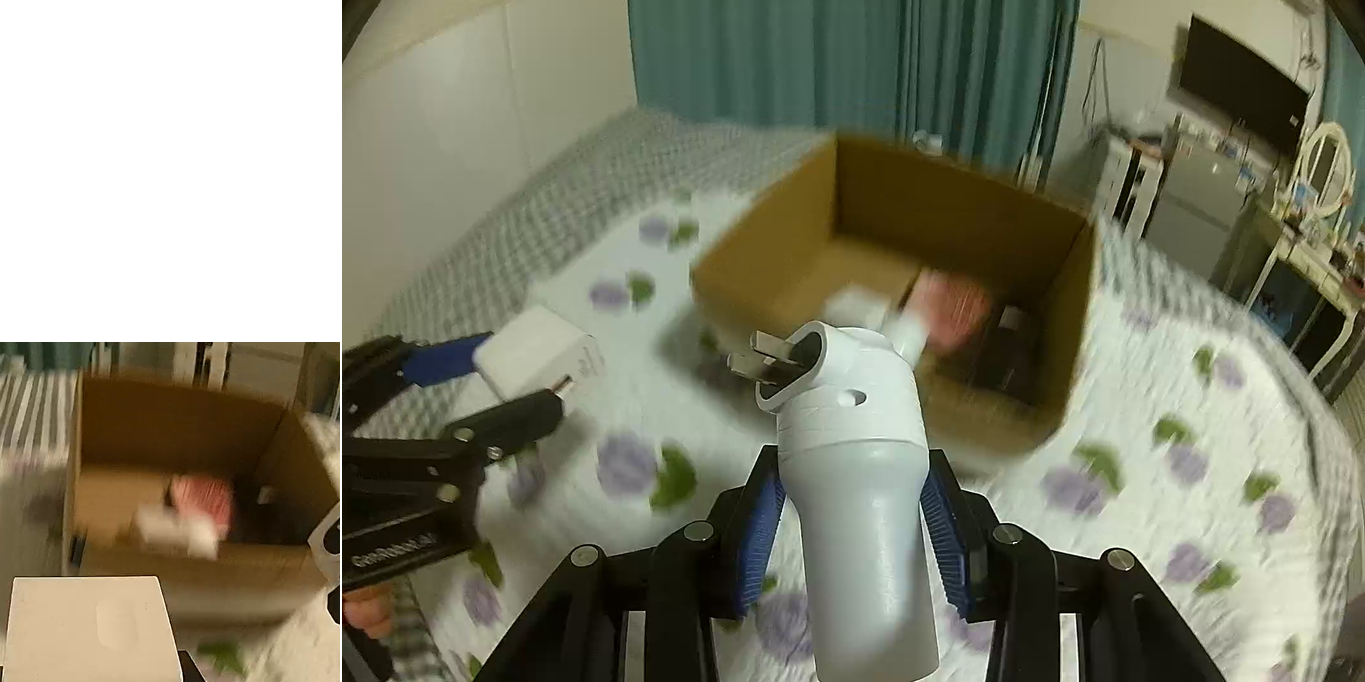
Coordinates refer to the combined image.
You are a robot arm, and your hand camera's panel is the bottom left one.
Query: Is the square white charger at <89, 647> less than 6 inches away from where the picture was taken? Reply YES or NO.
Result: YES
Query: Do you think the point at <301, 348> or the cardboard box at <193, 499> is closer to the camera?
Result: the cardboard box at <193, 499>
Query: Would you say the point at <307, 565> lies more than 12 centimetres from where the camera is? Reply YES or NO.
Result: YES
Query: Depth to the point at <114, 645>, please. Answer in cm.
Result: about 10.0 centimetres
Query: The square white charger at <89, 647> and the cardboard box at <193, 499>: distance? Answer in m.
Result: about 0.300 metres
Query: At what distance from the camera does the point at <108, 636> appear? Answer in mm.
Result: about 102 millimetres
